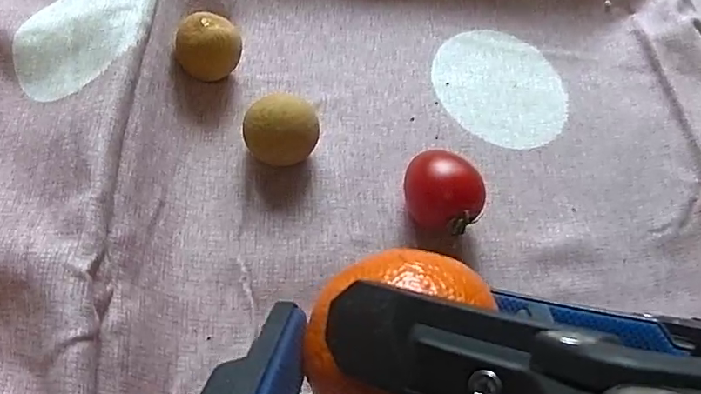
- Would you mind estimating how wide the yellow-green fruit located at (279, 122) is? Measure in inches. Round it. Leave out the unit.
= 1
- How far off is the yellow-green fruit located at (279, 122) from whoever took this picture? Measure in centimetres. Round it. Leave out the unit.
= 17
